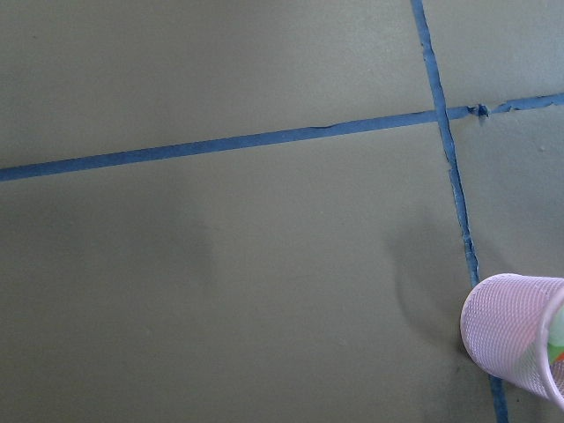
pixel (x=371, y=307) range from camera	32.3 centimetres
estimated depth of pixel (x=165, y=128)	33.2 centimetres
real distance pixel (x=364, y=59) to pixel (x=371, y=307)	20.7 centimetres
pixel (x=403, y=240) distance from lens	33.2 centimetres
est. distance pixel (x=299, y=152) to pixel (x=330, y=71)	7.6 centimetres
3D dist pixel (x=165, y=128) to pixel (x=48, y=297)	15.8 centimetres
